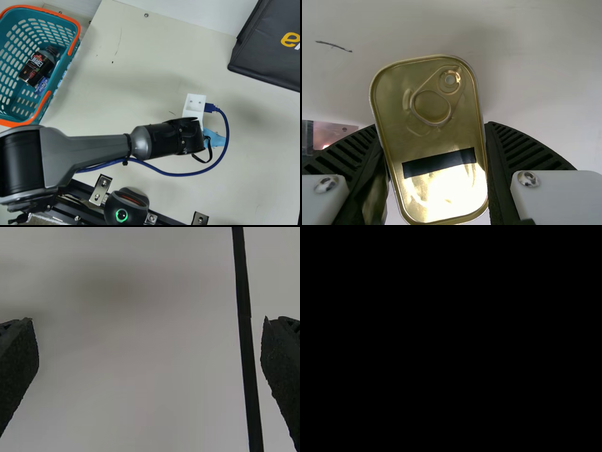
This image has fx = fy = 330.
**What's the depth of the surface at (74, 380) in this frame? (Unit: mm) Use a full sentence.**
The range from the camera to the surface at (74, 380) is 448 mm.

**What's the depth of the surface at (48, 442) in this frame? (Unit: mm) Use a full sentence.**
The range from the camera to the surface at (48, 442) is 425 mm.

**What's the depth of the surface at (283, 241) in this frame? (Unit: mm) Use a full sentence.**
The range from the camera to the surface at (283, 241) is 501 mm.

